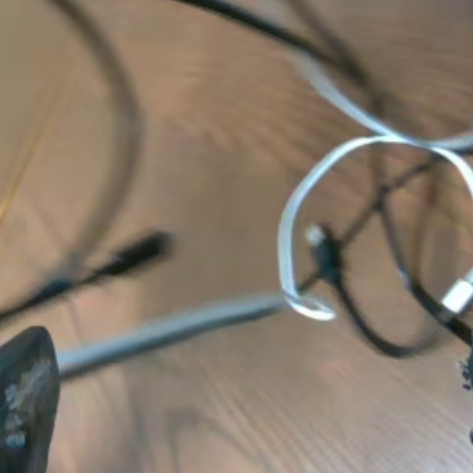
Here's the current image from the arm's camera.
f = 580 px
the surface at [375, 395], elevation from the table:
0.000 m
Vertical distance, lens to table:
0.292 m
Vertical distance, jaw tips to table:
0.224 m
